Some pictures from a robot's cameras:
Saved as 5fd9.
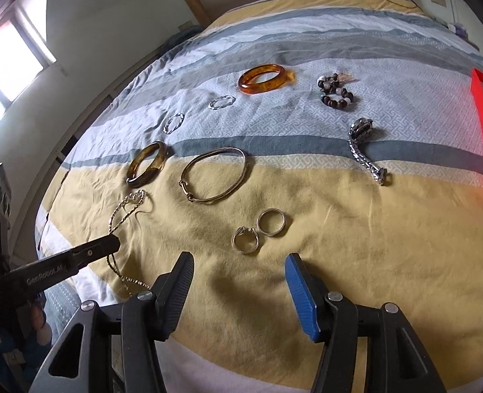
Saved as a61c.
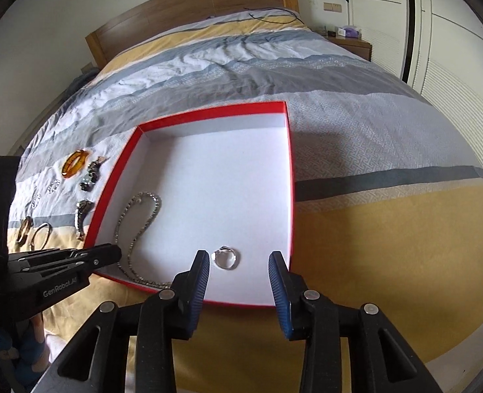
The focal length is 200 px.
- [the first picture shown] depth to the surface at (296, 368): 3.2 inches
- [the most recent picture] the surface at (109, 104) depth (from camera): 19.3 inches
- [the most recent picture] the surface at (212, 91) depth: 13.6 inches
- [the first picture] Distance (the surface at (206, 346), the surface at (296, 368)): 2.3 inches
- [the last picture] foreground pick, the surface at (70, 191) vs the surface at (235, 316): The surface at (235, 316)
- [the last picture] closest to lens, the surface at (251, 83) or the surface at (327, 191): The surface at (327, 191)
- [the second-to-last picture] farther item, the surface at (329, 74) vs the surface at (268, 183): The surface at (329, 74)
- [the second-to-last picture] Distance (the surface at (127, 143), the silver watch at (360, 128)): 14.8 inches
